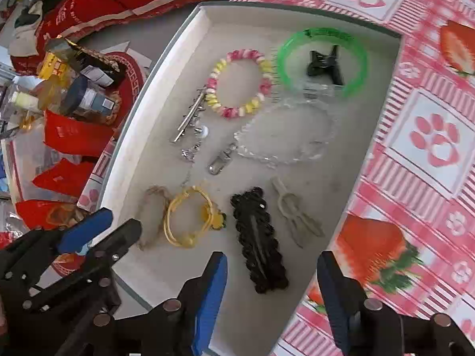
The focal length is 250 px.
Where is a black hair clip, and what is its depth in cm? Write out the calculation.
Location: (256, 231)
Opposite edges: (244, 192), (272, 289)
Span in the image = √((272 − 244)² + (289 − 192)²) = 101 px
Real span ≈ 7.8 cm
Depth = focal length × real span / span in the image = 250 × 7.8 / 101 = 19.3 cm
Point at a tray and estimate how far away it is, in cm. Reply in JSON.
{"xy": [252, 321], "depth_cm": 18.4}
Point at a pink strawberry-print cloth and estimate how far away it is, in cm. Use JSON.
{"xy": [453, 137], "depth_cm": 15.6}
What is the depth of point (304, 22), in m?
0.178
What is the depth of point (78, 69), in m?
0.420
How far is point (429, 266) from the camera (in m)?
0.156
